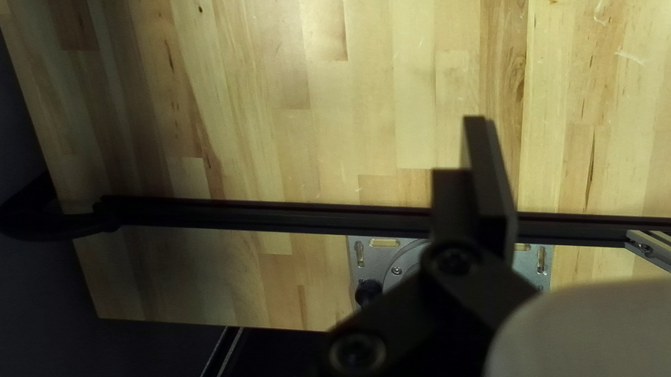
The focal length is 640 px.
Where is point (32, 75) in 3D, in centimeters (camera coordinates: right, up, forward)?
(-26.2, 10.0, 58.4)

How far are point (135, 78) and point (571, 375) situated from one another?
544 mm

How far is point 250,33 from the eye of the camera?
515 millimetres

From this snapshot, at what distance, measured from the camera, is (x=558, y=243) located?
530 mm

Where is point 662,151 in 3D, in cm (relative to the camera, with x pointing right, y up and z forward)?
(26.5, 3.0, 48.6)

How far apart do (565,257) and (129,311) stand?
0.46 meters

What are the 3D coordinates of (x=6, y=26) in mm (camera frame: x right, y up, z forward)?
(-274, 138, 564)

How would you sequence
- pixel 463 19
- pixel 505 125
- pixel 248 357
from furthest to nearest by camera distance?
1. pixel 248 357
2. pixel 505 125
3. pixel 463 19

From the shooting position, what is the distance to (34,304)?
66.9cm

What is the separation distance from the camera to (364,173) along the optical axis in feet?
1.84

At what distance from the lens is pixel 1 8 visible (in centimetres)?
55.5

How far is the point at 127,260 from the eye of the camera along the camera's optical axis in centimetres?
67.7

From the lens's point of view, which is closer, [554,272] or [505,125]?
[505,125]

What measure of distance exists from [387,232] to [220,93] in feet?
0.62

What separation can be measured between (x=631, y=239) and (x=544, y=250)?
7.7 cm

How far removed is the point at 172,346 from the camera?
2.979 feet

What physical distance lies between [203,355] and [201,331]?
3.8 cm

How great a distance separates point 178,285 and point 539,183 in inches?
14.94

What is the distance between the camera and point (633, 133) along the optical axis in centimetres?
48.3

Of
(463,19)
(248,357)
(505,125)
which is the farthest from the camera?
(248,357)

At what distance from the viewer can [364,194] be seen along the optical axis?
0.57 metres

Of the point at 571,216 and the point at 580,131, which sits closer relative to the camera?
the point at 580,131

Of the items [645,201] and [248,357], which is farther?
[248,357]
